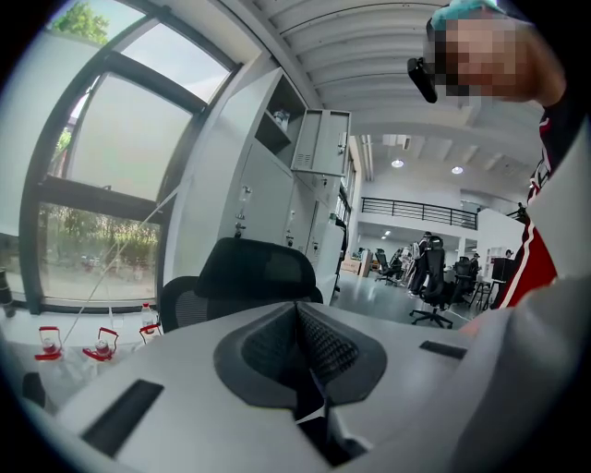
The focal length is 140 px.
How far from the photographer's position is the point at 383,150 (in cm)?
492.4

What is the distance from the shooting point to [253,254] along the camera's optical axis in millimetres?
404

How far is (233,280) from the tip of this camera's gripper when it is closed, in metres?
0.303

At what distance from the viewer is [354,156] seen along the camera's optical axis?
5006 millimetres

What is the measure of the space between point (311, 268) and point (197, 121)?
1.269 metres

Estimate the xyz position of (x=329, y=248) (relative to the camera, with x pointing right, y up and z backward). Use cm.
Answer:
(31.7, -13.1, -132.2)

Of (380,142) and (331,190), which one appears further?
(380,142)

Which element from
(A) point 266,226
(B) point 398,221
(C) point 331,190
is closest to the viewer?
(A) point 266,226

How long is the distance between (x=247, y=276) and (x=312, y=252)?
0.679 metres

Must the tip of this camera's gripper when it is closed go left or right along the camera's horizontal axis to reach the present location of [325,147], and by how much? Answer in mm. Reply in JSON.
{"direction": "right", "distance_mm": 139}

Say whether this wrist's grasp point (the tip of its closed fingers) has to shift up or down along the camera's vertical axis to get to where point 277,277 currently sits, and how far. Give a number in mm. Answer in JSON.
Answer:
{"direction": "down", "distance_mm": 79}

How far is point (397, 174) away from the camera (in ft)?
17.263

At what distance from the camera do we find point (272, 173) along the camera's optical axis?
1.761ft

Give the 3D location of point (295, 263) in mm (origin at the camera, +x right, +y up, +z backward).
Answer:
(-4, -95, -463)

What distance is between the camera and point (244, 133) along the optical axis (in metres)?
0.405

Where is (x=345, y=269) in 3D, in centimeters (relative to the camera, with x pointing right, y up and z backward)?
(184.3, -126.5, -496.9)

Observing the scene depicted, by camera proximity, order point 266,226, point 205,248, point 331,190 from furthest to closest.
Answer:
point 331,190 → point 266,226 → point 205,248

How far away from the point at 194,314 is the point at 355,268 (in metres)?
5.272

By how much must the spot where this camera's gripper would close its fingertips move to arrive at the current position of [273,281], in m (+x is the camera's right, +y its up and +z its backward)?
(-0.077, -0.089, -0.309)

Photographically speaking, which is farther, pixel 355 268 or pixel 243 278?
pixel 355 268

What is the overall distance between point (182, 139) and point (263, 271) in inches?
45.11

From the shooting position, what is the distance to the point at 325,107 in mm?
1565

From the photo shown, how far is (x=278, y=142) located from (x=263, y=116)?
191 millimetres

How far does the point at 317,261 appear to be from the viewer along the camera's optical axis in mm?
1129

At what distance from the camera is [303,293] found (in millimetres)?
466

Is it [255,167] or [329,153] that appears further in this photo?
[329,153]

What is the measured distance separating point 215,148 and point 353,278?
14.409ft
